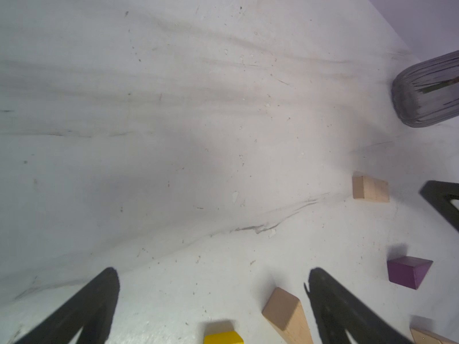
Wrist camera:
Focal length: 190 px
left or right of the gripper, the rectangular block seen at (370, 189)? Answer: right
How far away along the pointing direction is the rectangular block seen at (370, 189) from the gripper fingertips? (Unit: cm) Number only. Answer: 15.1
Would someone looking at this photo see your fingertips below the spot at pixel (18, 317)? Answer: no
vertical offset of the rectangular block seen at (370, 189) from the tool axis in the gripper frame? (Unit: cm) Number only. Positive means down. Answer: 4.7
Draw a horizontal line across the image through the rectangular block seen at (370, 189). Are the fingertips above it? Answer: no
